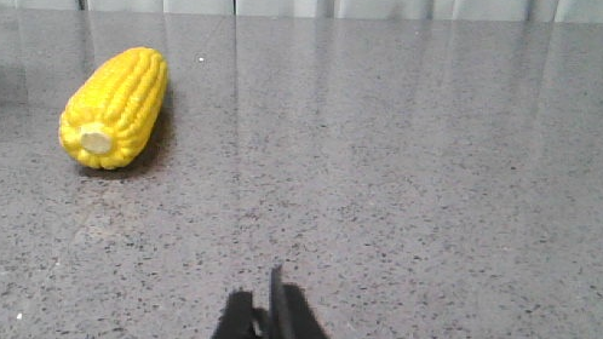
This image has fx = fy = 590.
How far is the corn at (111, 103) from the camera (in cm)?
33.9
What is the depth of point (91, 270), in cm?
27.0
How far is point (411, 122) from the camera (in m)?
0.430
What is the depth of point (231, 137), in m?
0.406
